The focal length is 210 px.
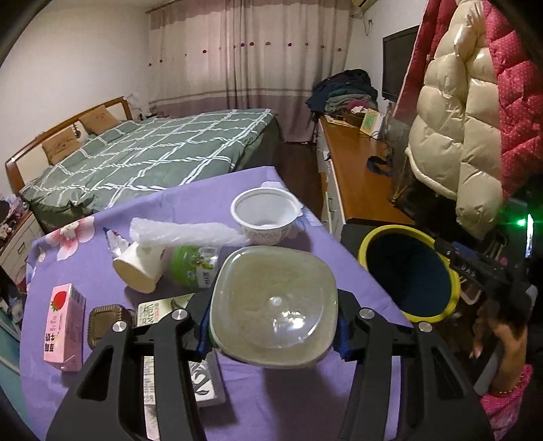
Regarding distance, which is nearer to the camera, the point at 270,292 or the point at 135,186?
the point at 270,292

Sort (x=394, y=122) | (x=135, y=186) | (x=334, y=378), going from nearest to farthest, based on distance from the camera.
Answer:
(x=334, y=378) < (x=135, y=186) < (x=394, y=122)

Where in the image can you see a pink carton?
(63, 326)

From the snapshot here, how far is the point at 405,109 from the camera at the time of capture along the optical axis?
49.0 cm

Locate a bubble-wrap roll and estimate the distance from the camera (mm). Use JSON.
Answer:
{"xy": [187, 234], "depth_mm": 216}

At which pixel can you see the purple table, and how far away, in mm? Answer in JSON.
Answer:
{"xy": [339, 258], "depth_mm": 278}

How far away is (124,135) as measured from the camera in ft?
5.77

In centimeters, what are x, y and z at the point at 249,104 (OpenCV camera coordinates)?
(-27.0, -165.2, 255.4)

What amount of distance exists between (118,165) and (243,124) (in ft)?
3.15

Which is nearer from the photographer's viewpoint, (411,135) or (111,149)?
(411,135)

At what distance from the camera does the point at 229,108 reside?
262.8 cm

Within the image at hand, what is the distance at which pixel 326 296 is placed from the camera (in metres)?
0.09

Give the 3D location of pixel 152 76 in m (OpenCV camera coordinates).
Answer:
(-1.860, -2.343, 2.296)

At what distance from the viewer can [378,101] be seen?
1.66 m

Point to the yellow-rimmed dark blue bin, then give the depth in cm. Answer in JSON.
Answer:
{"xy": [407, 271], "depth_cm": 42.4}

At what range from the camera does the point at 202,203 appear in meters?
0.37

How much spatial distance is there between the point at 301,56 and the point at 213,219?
2796 mm

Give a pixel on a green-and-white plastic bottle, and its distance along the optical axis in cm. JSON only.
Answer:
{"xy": [195, 267], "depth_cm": 21.8}

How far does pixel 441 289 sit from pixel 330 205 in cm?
67.8

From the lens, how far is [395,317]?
198 millimetres

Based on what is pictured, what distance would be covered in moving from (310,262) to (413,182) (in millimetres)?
681

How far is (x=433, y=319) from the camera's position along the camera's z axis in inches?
8.99

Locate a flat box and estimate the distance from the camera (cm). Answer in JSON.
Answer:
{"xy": [163, 305], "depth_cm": 19.2}
